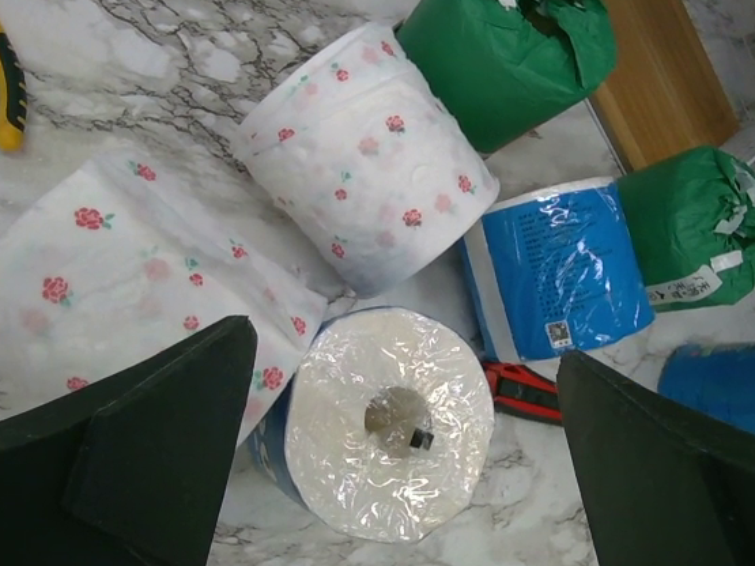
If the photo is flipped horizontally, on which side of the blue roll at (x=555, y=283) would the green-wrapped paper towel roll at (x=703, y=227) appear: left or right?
left
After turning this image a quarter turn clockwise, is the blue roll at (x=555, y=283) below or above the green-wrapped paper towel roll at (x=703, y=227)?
above
